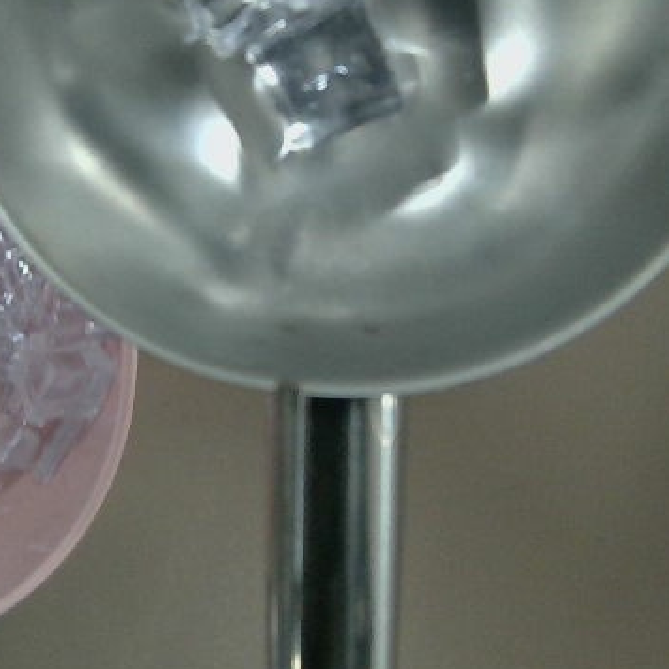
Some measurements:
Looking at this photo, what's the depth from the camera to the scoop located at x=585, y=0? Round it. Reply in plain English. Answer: In camera coordinates, the scoop located at x=585, y=0 has a depth of 14 centimeters.
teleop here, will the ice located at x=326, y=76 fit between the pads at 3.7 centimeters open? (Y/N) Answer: Y
